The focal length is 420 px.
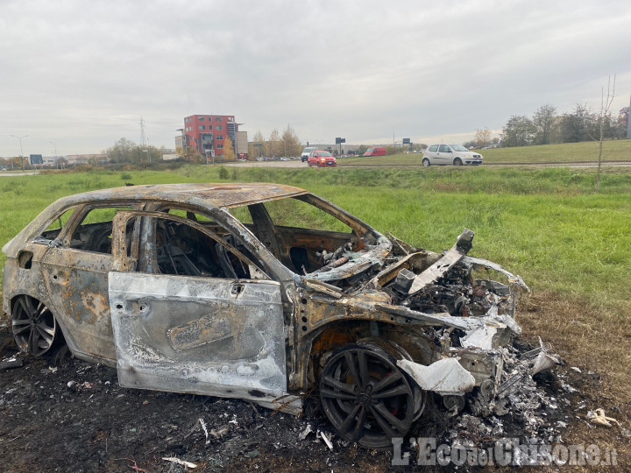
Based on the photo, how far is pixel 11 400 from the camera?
11.6 feet

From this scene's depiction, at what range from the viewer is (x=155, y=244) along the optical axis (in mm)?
3342

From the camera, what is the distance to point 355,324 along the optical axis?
9.82 feet

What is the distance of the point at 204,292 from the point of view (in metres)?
2.94

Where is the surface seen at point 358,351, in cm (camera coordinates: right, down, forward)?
(29, 77, 279)

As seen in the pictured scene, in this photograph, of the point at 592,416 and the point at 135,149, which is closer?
the point at 592,416

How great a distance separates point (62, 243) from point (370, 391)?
2917mm

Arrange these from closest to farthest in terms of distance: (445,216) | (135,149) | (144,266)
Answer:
(144,266) → (445,216) → (135,149)

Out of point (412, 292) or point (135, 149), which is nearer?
point (412, 292)

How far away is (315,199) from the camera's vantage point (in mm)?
4367

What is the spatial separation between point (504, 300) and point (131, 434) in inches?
122

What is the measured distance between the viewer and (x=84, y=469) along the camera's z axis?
2721 mm

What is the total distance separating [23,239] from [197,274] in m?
1.60

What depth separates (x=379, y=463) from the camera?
8.84 feet

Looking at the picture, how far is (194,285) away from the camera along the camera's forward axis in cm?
299

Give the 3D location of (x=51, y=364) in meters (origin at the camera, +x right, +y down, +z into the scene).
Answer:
(-2.53, 1.23, 4.02)

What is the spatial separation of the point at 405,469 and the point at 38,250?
3474 millimetres

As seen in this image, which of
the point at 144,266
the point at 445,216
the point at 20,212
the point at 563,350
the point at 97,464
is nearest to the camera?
the point at 97,464

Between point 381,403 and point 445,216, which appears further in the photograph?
point 445,216

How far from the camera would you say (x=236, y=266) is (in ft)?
15.3

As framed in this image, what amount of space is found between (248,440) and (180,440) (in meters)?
0.48

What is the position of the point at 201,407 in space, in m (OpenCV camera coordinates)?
(-0.89, 1.34, 3.28)

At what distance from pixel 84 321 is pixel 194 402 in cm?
115
